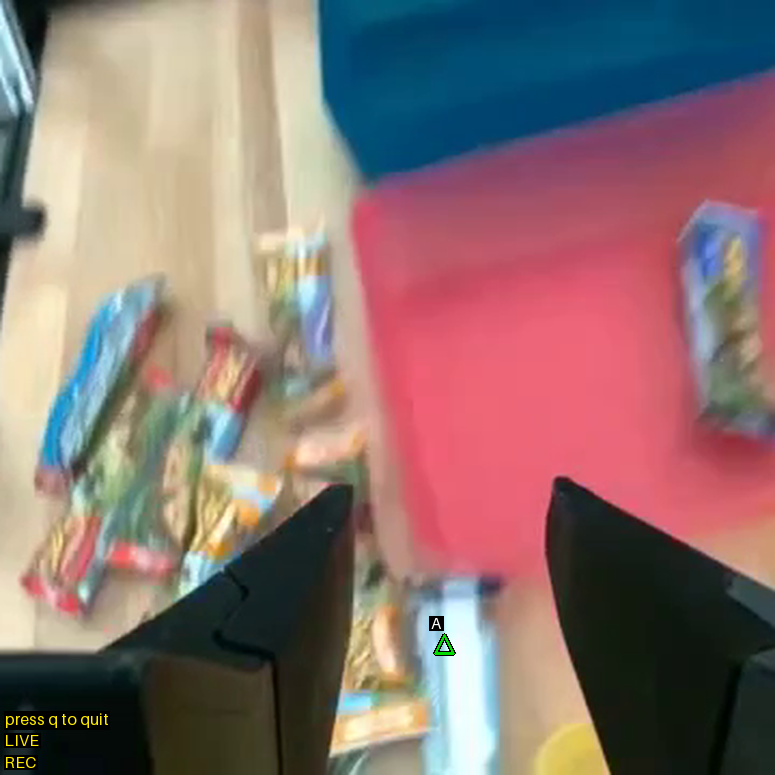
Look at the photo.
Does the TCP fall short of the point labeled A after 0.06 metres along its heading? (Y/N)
Y
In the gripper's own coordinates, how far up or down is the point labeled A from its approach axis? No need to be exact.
0.13 metres down
